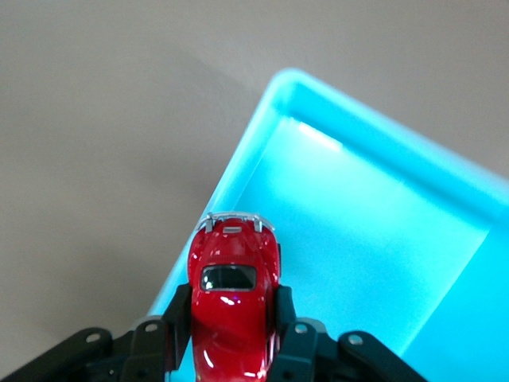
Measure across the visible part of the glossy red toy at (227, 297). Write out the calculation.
True size ≈ 3.7 cm
Opposite edges: (192, 297), (273, 297)
Size in the image = 273 − 192 = 81 px
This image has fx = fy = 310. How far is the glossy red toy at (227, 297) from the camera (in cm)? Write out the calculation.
Distance = focal length × true size / size in the image = 310 × 3.7 / 81 = 14.2 cm
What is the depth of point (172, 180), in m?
0.30
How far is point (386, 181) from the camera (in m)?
0.28
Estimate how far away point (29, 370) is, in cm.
9.4
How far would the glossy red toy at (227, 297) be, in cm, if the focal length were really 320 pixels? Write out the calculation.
Distance = focal length × true size / size in the image = 320 × 3.7 / 81 = 14.6 cm
